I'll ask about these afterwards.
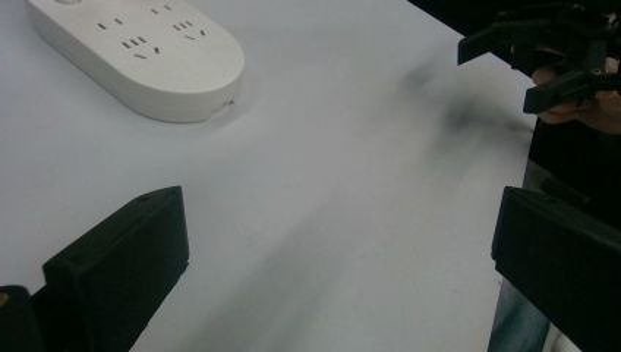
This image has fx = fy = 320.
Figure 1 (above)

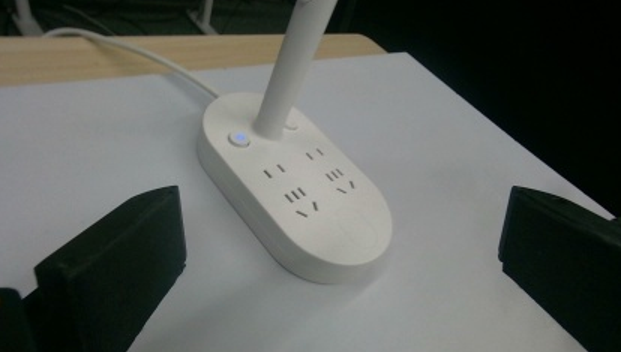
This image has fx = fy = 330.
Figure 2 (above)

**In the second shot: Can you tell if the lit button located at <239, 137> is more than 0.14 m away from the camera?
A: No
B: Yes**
B

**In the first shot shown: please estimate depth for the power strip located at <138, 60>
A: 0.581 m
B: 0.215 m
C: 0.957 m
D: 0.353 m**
B

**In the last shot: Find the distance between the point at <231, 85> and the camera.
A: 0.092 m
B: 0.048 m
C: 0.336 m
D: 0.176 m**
C

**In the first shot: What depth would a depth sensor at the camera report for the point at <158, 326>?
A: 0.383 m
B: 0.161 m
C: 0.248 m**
B

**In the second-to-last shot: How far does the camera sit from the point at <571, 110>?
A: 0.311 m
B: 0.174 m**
A

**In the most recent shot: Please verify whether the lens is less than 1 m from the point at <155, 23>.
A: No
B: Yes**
A

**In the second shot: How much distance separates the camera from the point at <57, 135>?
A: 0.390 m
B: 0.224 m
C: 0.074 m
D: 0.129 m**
B

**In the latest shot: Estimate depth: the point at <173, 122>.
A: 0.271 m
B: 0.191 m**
A

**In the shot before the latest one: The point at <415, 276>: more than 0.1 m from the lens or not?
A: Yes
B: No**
A

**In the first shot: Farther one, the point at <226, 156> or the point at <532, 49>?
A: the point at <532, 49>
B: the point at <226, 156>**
A

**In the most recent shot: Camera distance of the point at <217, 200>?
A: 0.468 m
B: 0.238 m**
B

